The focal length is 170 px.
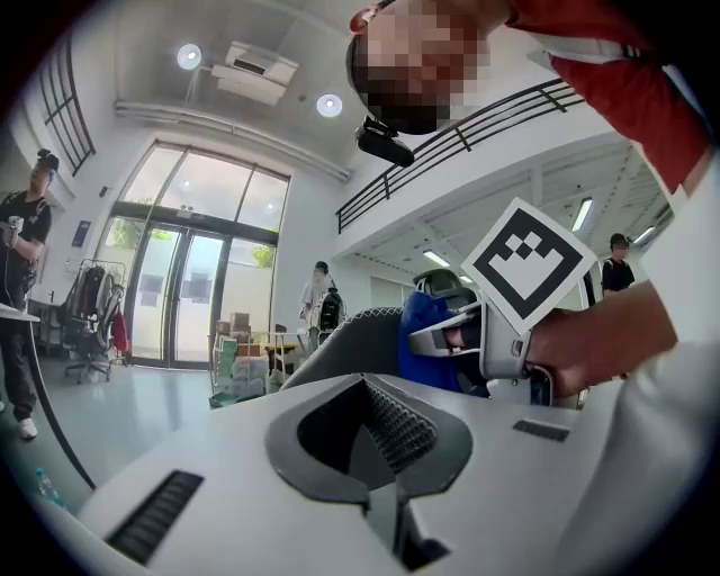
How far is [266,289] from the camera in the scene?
9.724ft

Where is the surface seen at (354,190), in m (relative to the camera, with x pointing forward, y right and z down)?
(3.620, -0.123, -2.336)

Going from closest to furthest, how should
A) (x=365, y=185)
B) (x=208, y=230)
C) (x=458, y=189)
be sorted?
1. (x=458, y=189)
2. (x=208, y=230)
3. (x=365, y=185)

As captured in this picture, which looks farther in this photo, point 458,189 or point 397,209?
point 397,209

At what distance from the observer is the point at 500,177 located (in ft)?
4.59

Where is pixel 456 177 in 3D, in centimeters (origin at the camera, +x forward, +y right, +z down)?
(172.8, 119.6, -142.3)

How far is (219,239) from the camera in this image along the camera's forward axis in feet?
8.30

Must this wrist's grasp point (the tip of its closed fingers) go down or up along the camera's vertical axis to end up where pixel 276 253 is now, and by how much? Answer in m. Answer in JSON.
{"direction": "up", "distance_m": 0.775}

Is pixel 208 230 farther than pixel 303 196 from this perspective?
No

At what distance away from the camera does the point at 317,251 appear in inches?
138.42

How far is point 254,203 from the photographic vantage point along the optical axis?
2.98 metres

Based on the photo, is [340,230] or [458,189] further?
[340,230]

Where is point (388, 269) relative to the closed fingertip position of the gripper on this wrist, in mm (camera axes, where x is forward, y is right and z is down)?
(4855, 834, -692)

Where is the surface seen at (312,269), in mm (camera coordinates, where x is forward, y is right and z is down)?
(3370, -975, -439)

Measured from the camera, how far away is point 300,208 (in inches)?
133.19

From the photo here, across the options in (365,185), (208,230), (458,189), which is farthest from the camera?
(365,185)

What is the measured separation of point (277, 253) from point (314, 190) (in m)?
1.88

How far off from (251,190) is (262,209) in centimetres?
53.4

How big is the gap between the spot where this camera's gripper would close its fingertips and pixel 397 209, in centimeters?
272.7

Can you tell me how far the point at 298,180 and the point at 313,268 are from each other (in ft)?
7.08

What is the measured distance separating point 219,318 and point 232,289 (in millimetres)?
549

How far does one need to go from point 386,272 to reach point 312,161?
3526mm

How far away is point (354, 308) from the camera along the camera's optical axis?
12.900ft

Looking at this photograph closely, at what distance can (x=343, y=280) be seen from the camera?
12.638ft

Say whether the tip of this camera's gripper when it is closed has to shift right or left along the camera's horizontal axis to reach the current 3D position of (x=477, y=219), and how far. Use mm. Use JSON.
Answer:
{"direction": "right", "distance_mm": 2139}

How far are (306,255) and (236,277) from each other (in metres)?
1.39

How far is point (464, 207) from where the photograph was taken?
2372 millimetres
